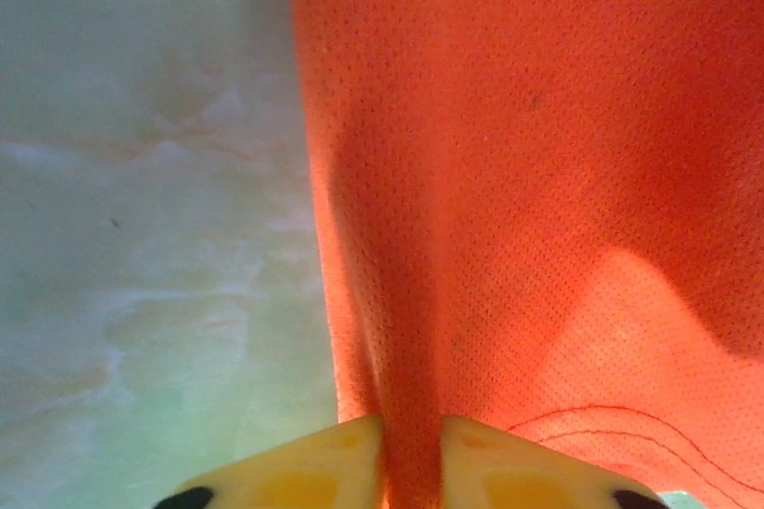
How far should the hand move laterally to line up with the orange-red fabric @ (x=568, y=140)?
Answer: 1.1 inches right
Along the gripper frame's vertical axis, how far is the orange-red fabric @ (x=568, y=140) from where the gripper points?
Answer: 1.8 inches up
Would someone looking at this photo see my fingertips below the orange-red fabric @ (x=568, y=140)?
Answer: yes
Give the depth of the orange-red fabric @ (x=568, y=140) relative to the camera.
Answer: 3.5 inches
